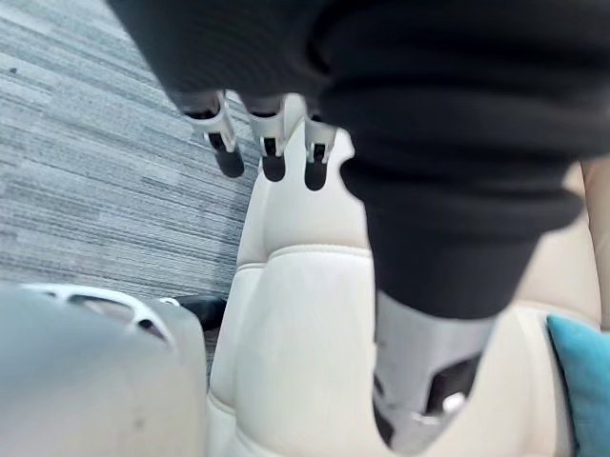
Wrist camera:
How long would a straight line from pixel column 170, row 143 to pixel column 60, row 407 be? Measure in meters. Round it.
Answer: Approx. 0.59 m
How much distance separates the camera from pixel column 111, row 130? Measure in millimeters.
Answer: Approx. 575 mm
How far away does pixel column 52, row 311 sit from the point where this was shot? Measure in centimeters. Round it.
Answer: Approx. 18 cm
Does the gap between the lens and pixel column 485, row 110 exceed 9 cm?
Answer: No
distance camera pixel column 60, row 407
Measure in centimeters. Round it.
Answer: Approx. 14 cm
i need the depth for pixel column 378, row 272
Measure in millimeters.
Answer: Approx. 67 mm
